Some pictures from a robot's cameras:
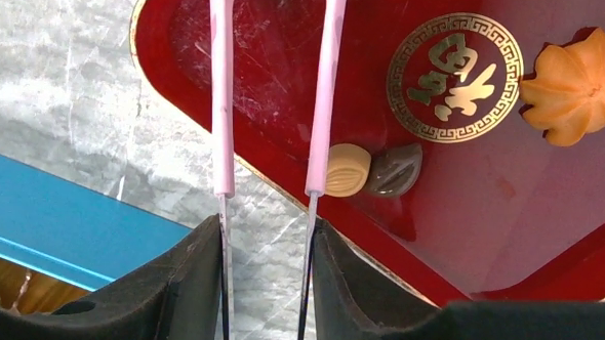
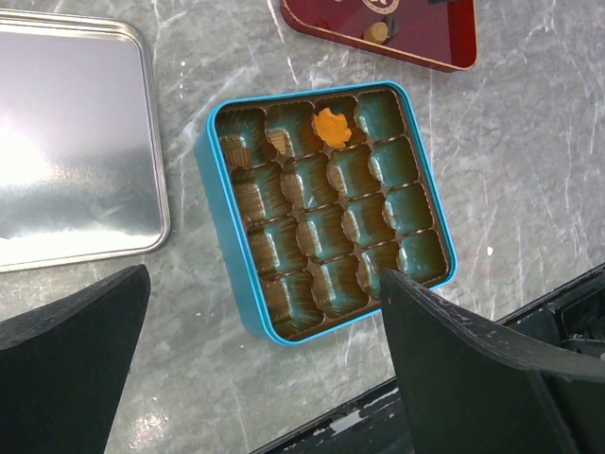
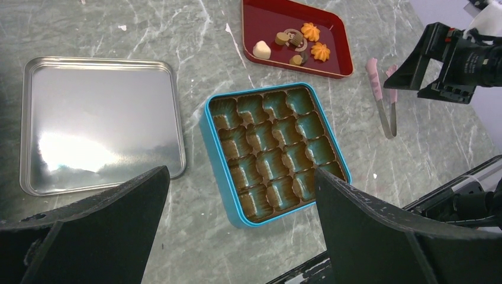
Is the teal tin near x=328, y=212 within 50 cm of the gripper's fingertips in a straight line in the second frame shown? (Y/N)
Y
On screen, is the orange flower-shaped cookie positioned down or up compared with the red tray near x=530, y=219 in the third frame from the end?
up
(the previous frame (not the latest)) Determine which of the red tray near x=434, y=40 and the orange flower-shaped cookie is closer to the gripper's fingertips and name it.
orange flower-shaped cookie
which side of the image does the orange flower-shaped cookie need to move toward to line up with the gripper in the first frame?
left
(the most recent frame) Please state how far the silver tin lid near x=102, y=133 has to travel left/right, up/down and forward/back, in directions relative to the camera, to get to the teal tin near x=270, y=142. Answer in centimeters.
23.0 to the right, 1.2 down, 5.6 forward
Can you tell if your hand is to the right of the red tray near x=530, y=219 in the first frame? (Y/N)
N
